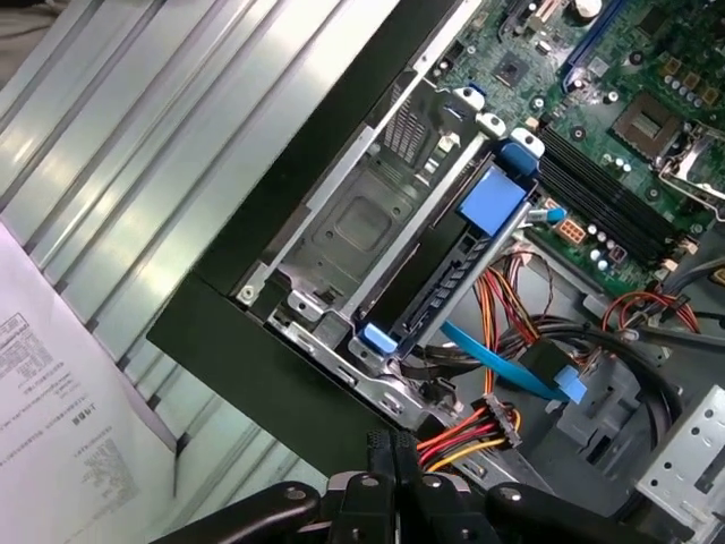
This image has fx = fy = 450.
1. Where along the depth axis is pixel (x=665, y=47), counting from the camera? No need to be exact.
35 cm.
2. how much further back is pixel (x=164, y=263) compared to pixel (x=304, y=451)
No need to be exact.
18 cm.
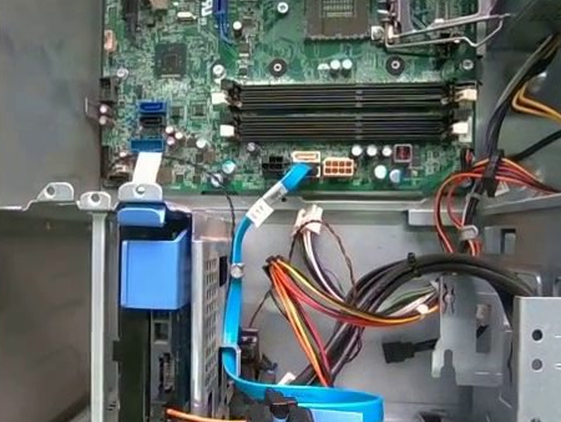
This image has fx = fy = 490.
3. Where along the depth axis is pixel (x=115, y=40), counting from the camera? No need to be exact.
34 cm.
